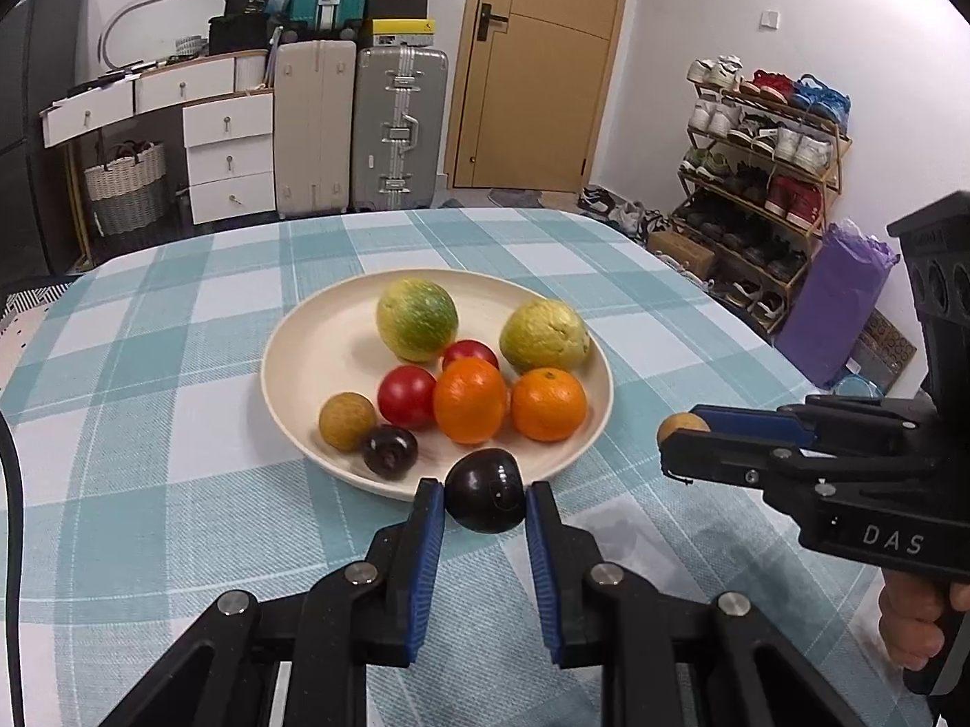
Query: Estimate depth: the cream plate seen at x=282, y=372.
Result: 0.215 m
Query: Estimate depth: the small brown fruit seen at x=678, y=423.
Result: 0.161 m
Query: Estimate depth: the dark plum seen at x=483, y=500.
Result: 0.117 m
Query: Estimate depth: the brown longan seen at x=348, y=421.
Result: 0.185 m
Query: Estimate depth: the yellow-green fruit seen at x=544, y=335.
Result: 0.229 m
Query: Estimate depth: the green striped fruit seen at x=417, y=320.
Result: 0.227 m
